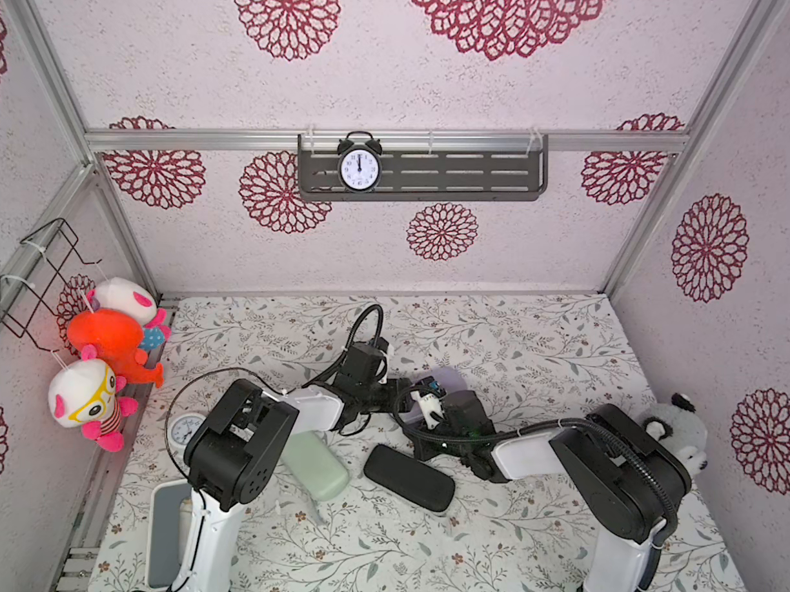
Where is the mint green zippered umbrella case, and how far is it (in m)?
(321, 471), 0.910 m
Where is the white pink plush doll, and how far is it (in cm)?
(117, 294), 96.1 cm
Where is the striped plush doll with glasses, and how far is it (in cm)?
(83, 393), 81.3 cm
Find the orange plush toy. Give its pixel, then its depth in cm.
(102, 333), 91.6 cm
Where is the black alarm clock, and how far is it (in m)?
(360, 169), 0.920 m
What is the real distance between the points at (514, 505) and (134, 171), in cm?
102.2
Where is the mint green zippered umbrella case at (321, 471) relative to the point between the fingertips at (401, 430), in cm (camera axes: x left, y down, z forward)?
15.6, 6.5, -7.1
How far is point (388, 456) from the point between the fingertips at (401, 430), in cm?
7.4
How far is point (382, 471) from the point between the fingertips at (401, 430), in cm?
10.6
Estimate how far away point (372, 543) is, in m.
0.849
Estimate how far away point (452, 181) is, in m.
0.965
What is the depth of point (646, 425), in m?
0.761
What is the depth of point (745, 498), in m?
0.857
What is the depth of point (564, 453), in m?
0.545
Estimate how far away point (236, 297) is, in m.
1.240
